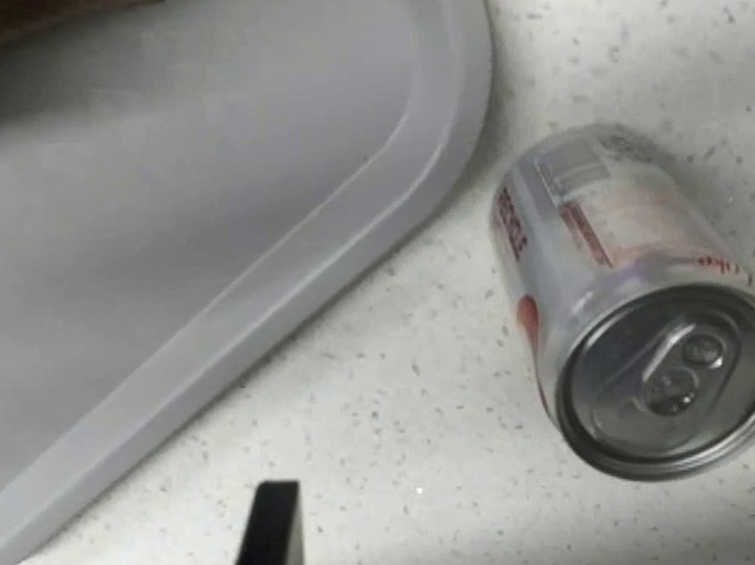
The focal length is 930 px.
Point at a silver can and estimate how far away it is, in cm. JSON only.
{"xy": [623, 290], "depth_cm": 20.1}
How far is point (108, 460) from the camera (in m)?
0.319
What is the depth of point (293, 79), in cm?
26.7
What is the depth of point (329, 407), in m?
0.333
